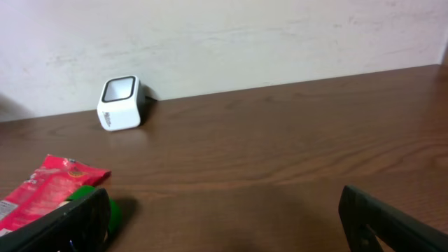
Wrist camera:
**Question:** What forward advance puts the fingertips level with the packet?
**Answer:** The approach depth from the fingertips to the packet is about 204 millimetres.

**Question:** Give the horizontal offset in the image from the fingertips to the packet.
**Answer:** Laterally, the packet lies away from the gripper tips by 240 millimetres to the left.

